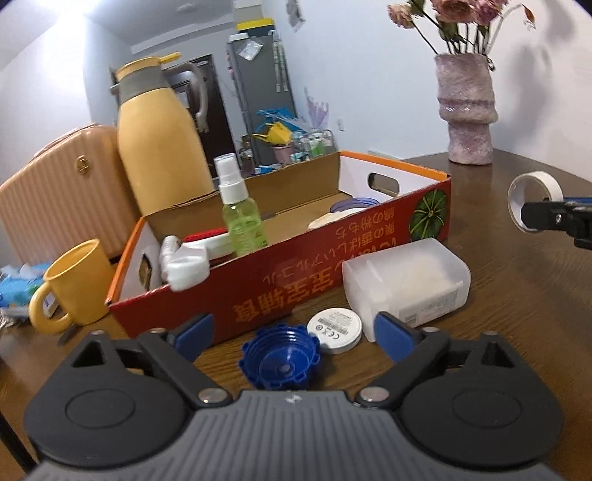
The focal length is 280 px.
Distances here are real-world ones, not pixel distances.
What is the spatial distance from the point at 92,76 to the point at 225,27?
2.530 metres

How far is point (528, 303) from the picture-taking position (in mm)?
166

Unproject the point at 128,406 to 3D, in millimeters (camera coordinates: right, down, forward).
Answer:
(-39, 37, 48)

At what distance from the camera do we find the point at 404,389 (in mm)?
60

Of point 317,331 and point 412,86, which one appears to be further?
point 412,86

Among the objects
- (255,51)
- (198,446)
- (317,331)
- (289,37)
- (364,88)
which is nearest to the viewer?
(198,446)

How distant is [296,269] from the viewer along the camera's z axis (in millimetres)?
209

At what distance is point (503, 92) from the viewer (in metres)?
0.487

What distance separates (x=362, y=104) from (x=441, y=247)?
141.3 centimetres

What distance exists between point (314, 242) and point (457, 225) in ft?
0.680

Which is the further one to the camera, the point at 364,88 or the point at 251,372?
the point at 364,88

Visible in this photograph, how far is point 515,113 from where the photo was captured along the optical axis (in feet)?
1.570

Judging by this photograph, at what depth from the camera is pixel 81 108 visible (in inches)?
70.19

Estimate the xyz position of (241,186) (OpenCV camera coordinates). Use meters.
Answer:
(-0.046, -0.051, 0.228)

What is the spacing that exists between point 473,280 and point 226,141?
180.16 inches

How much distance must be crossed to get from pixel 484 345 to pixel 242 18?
4022 millimetres

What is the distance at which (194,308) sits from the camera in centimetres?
18.9

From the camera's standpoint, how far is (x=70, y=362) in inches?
2.44

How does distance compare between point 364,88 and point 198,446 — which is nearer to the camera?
point 198,446

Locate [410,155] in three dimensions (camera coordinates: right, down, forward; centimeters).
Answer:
(51.1, -40.5, 110.6)

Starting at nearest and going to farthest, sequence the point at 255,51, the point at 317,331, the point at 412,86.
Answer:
1. the point at 317,331
2. the point at 412,86
3. the point at 255,51

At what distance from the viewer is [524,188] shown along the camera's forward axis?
5.83 inches

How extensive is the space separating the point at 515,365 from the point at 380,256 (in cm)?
14.4
